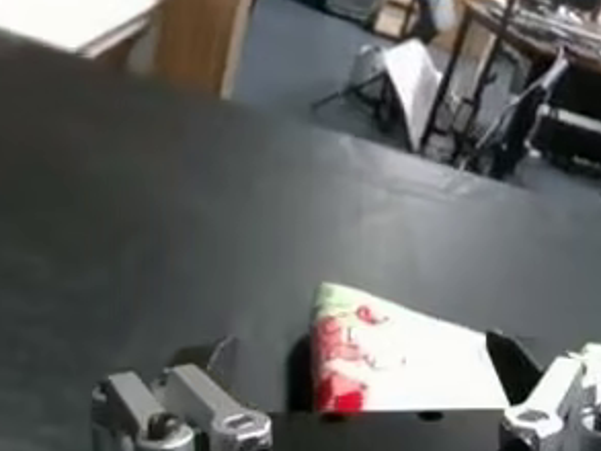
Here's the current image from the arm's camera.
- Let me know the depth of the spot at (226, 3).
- 102.0 cm.
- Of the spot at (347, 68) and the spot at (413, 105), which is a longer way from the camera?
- The spot at (347, 68).
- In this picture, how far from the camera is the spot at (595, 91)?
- 383.8 cm.
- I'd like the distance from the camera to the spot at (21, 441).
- 23.1 cm.
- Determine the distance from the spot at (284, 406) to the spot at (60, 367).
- 8.9 cm.
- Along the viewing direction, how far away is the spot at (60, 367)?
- 26.7 cm.
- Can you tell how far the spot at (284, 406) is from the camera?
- 28.3 cm.
